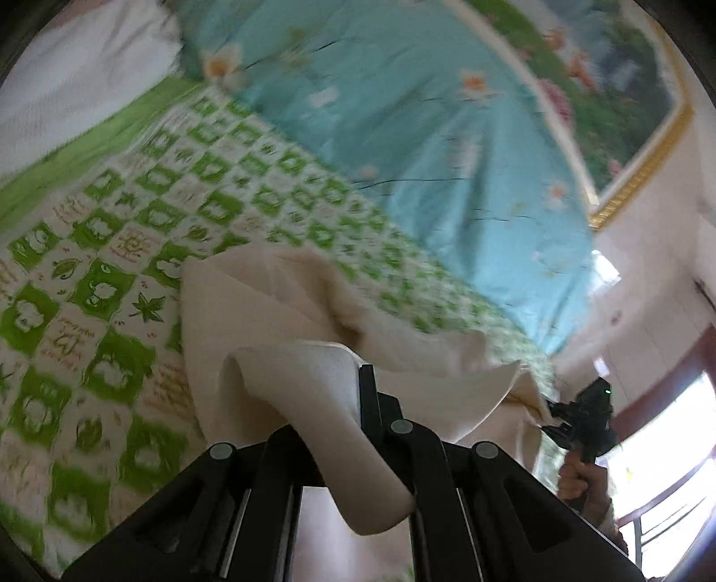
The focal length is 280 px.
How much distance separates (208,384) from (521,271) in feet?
2.22

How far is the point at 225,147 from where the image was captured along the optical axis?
0.29 metres

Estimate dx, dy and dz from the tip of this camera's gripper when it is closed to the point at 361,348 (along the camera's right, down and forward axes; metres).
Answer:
(0.009, 0.010, 0.131)

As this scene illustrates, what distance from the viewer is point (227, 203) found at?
0.27m

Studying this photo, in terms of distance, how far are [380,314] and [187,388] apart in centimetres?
19.9

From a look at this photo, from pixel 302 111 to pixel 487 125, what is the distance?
0.30 meters

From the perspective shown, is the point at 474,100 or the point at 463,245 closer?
the point at 474,100

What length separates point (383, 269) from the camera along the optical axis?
1.330ft

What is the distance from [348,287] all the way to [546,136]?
1.658 ft

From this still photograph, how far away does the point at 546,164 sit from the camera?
41.3 cm

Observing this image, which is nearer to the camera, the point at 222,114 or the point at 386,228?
the point at 222,114

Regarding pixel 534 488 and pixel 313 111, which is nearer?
pixel 534 488

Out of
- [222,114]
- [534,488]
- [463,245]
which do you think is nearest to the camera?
[534,488]

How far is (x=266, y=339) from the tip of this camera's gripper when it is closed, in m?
0.09

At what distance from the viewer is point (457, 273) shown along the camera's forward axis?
55.2cm

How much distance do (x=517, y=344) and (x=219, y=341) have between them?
71.3cm

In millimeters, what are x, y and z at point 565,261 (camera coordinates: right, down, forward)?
(588, -110, 589)

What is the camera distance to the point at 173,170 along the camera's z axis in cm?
23.2

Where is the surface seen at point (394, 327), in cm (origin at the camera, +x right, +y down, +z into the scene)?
(4.7, 2.9, 29.8)

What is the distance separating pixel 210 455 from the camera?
67 millimetres

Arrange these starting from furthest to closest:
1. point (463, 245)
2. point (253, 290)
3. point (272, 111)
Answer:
point (463, 245)
point (272, 111)
point (253, 290)

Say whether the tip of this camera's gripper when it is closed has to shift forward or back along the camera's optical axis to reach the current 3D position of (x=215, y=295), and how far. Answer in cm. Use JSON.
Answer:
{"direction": "forward", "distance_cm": 5.5}

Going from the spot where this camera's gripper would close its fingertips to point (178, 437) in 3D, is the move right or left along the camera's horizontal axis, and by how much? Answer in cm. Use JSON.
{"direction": "left", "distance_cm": 10.6}

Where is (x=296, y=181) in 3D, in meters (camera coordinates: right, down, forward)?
(-0.078, -0.170, 0.362)

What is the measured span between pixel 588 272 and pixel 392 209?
2.274 ft

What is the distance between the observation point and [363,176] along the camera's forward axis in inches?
16.78

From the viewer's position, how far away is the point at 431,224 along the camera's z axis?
1.592 feet
